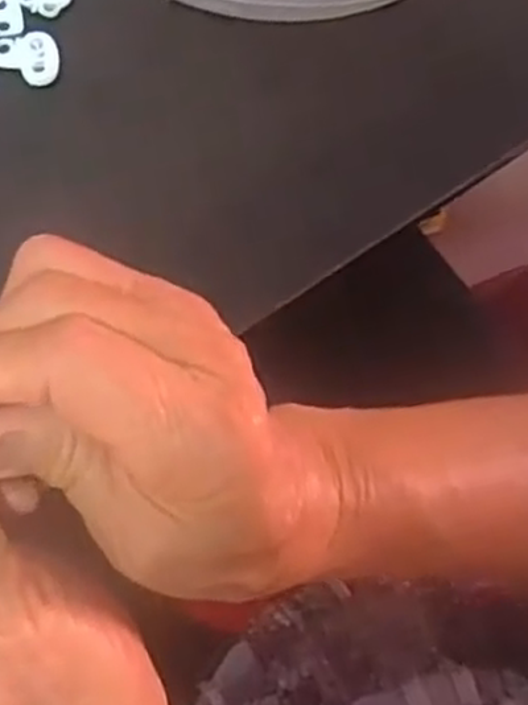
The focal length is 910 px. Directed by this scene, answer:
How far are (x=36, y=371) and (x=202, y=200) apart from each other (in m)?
0.155

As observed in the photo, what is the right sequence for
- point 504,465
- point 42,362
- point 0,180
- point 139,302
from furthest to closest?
point 0,180, point 504,465, point 139,302, point 42,362

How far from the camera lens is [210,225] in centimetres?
34.4

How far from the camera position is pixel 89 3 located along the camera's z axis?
1.129 ft

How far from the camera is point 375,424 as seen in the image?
0.287 m

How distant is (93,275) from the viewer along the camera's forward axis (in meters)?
0.229

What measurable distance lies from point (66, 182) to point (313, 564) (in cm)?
17.2

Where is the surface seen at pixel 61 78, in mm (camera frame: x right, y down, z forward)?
(-79, -107, 339)

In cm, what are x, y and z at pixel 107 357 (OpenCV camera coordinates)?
(-3.6, 0.1, 20.7)

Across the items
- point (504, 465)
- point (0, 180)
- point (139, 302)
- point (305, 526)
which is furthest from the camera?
point (0, 180)

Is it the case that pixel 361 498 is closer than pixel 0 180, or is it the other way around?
pixel 361 498

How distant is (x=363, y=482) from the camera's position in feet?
0.890

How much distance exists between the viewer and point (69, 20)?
0.342m

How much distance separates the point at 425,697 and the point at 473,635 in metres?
0.061

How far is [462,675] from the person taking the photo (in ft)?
1.051

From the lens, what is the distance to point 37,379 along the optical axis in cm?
20.5

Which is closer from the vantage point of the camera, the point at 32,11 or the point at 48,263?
the point at 48,263

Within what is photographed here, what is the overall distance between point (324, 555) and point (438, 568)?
3.8 cm

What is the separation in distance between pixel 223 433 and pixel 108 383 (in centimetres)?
2.8

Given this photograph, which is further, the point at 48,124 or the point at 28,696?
the point at 48,124

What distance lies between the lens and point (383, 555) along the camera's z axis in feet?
0.887

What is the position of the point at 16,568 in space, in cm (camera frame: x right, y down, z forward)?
(-6.0, 5.1, 22.1)
